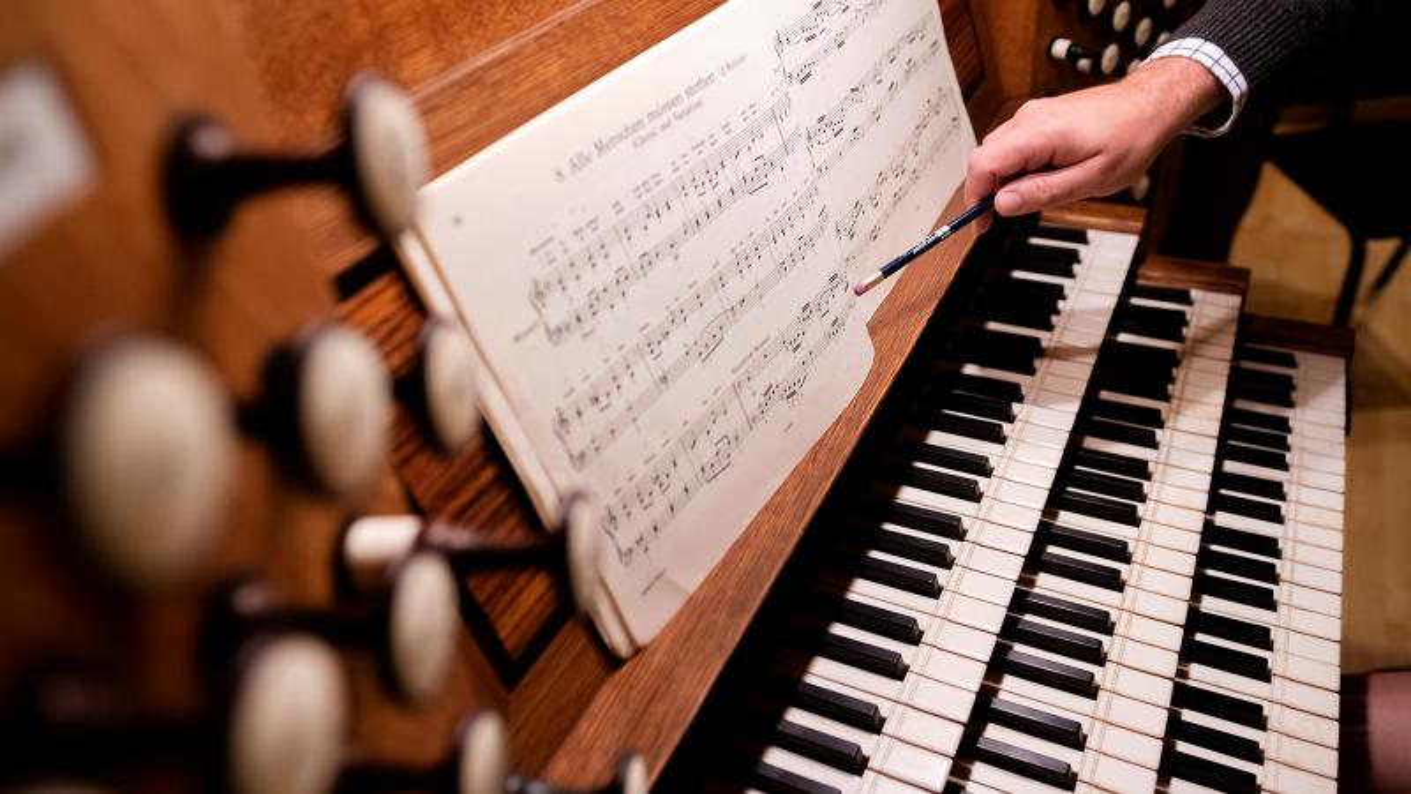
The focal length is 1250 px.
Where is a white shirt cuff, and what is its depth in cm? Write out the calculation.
Position in the image: (1217, 69)
Edges: (1182, 39), (1239, 117)
Apparent size = √((1239 − 1182)² + (117 − 39)²) = 97 px
Physical size ≈ 6.3 cm
Distance = focal length × physical size / apparent size = 1250 × 6.3 / 97 = 81.2 cm
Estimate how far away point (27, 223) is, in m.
0.316
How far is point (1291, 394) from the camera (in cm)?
87.3
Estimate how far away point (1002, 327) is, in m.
0.855
